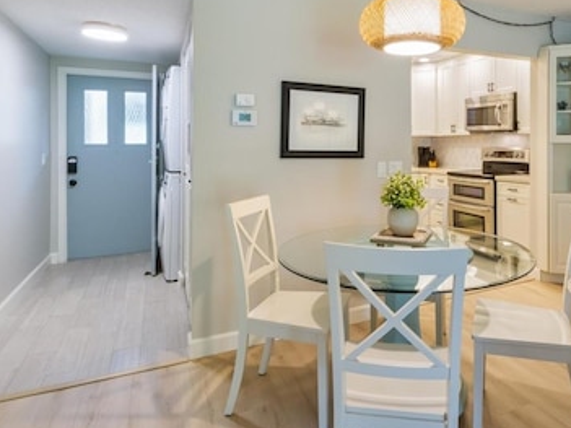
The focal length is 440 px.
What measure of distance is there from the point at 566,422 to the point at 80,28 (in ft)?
13.1

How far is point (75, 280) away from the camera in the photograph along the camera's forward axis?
4.37m

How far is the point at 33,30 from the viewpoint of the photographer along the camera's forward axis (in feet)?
12.2

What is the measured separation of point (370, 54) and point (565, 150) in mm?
2070

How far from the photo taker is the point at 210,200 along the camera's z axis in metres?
2.70

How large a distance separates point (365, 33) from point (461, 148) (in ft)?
12.1

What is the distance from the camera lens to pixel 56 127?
482 cm

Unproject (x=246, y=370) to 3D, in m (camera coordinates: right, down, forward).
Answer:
(-0.17, 0.82, 2.52)

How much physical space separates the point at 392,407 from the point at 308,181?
5.73ft

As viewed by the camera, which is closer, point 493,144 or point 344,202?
point 344,202

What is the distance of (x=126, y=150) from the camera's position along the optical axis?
517 cm

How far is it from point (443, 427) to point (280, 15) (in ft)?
7.75

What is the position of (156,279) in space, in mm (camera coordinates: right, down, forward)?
(-1083, 552, 4327)

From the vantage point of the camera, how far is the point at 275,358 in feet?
8.60

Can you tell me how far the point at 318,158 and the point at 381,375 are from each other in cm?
175

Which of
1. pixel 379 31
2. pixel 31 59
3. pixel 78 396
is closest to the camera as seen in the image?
pixel 379 31

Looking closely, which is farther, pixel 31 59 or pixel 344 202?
pixel 31 59

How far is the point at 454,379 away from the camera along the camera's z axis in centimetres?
127

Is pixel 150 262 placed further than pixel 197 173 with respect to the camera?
Yes

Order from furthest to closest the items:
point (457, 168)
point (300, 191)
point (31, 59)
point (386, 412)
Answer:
point (457, 168) → point (31, 59) → point (300, 191) → point (386, 412)

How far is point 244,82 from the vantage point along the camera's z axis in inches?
105

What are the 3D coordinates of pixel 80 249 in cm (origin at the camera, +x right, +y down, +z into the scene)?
(-204, 33, 515)

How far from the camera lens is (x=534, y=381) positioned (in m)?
2.11
